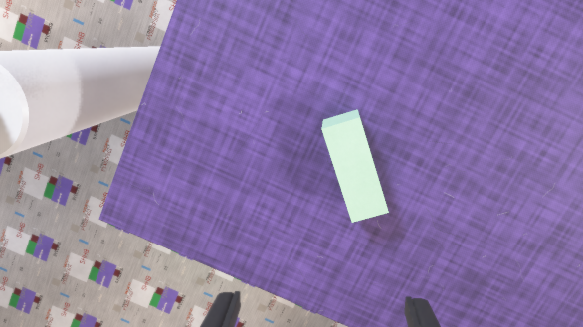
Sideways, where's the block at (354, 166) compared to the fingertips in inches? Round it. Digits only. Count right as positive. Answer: 1
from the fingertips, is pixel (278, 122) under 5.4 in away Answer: nope
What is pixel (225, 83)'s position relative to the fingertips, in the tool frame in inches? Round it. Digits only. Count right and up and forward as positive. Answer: (-3, 3, 7)
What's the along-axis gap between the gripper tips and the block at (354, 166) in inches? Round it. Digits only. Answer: 6
